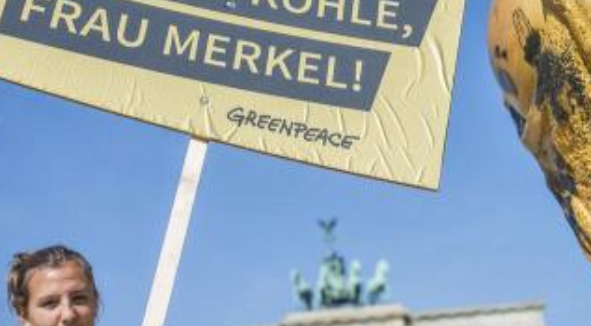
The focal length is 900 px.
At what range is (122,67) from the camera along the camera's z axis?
3.12m

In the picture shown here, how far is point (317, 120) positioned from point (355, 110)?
138 millimetres

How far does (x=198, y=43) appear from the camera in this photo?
3162 mm

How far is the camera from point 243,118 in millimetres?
3022

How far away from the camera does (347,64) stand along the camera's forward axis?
324cm

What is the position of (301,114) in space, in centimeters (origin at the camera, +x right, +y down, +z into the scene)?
(2, -17, 309)

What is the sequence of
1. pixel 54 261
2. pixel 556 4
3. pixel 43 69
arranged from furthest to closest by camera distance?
pixel 556 4 > pixel 43 69 > pixel 54 261

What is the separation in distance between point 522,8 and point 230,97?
6.70ft

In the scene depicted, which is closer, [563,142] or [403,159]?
[403,159]

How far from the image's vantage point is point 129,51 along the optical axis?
3.16 m

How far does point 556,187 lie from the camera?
459 centimetres

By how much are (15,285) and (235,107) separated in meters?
0.91

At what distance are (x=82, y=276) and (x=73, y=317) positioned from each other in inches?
5.0

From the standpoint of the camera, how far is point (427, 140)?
3.06m

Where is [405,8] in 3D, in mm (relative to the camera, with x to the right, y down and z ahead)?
(420, -590, 3410)

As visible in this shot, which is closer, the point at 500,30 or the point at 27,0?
the point at 27,0

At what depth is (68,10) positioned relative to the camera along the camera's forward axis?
3252 millimetres

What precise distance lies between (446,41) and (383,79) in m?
0.29

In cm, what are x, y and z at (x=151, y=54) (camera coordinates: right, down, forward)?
(-49, -37, 313)

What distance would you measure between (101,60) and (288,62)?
64 cm

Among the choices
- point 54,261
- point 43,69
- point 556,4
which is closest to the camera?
point 54,261

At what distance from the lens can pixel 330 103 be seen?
10.3 feet

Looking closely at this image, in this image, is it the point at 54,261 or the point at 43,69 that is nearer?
the point at 54,261
